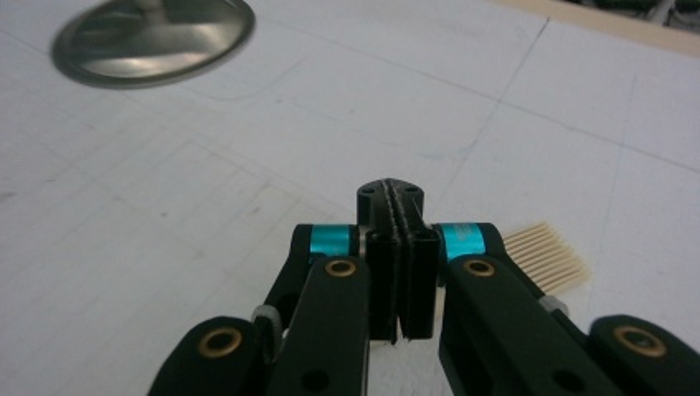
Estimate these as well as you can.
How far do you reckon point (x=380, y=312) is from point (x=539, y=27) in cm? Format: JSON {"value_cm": 30}
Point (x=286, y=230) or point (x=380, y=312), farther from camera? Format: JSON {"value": "point (x=286, y=230)"}
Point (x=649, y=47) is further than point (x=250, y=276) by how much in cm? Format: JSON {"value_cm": 12}
